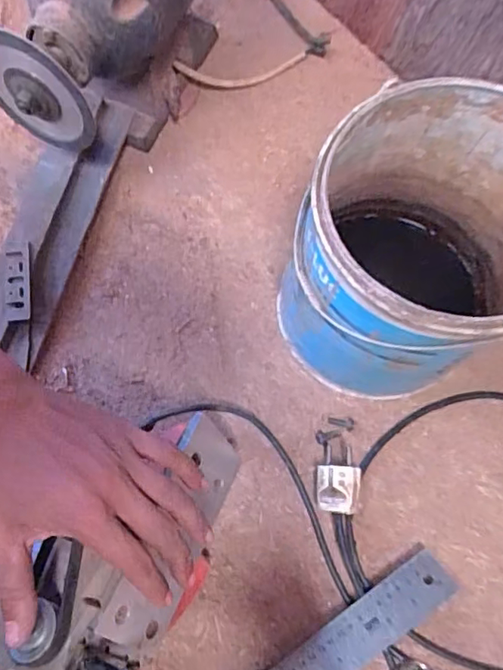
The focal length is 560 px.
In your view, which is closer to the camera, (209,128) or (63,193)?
(63,193)

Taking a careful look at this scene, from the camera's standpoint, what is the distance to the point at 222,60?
67.0 centimetres

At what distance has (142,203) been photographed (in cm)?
58.5

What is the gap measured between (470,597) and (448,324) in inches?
10.54

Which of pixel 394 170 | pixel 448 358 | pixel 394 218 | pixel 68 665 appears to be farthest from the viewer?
pixel 394 218

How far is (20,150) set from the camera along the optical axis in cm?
59.9

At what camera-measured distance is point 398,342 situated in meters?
0.401

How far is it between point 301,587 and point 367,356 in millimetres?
205

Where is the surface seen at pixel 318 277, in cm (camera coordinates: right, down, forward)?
(4.3, -3.9, 41.4)

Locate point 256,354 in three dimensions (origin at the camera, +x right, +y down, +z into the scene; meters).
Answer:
(0.000, 0.021, 0.540)

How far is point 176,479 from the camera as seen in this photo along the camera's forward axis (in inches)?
13.70

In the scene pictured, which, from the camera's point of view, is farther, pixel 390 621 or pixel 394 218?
pixel 394 218

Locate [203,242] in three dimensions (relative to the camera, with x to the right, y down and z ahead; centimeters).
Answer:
(-5.5, -9.2, 58.0)

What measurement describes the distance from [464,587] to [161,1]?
56.1 cm

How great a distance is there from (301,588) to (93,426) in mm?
260

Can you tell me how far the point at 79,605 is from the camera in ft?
1.041

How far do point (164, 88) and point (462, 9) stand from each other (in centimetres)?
28.6

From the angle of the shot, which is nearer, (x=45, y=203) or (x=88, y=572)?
(x=88, y=572)

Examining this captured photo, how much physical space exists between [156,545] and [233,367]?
235mm

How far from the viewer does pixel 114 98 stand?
1.972 feet

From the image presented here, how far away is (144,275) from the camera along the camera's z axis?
55.8 cm

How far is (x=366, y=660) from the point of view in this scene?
0.443m

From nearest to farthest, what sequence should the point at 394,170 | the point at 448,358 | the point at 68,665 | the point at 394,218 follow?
the point at 68,665 → the point at 448,358 → the point at 394,170 → the point at 394,218
